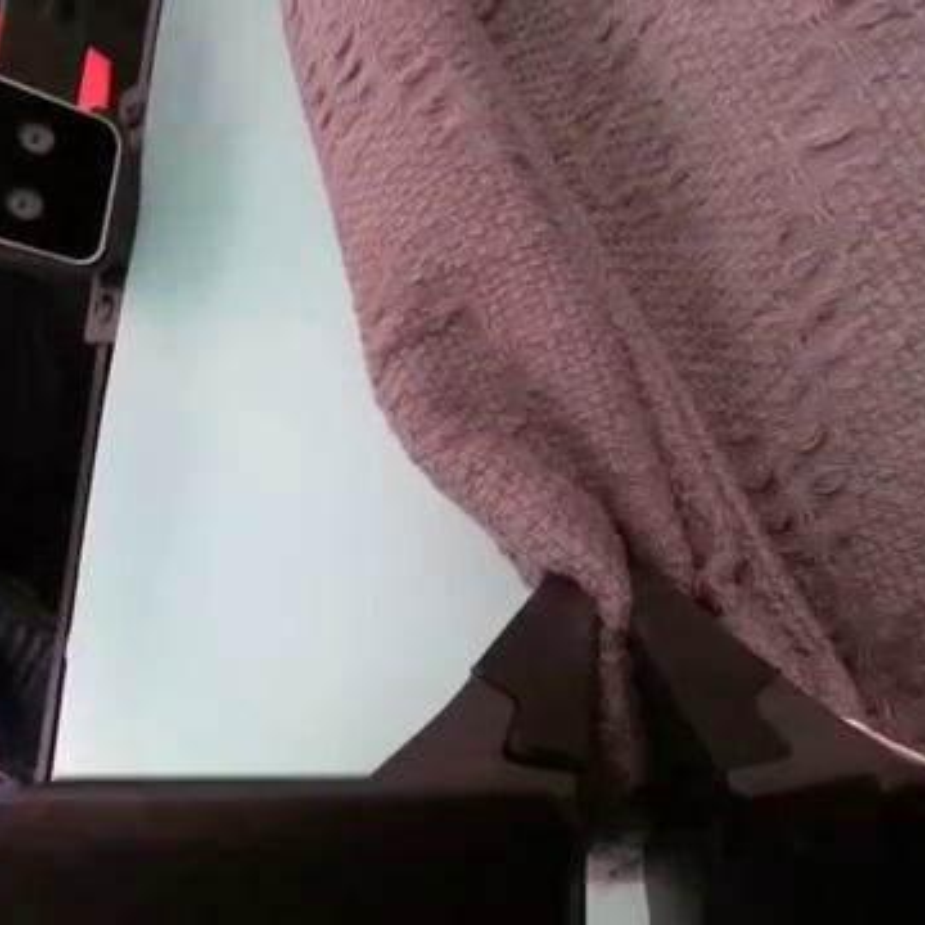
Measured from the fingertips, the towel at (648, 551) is 1.1 cm away.
